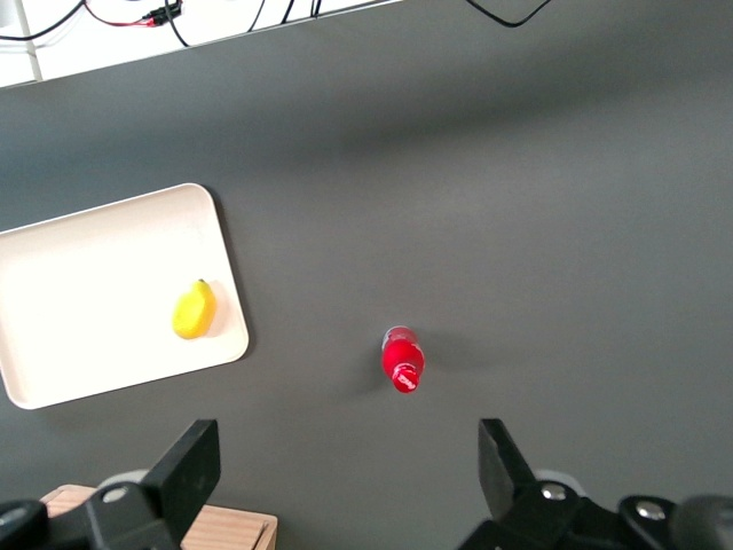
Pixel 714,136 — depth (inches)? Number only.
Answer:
24.5
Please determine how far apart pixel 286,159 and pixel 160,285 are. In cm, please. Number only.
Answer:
26.0
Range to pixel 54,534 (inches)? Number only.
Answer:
3.7
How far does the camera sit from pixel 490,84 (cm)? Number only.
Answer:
62.3
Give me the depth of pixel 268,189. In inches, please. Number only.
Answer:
25.0
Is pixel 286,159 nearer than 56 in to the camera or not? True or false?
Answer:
true
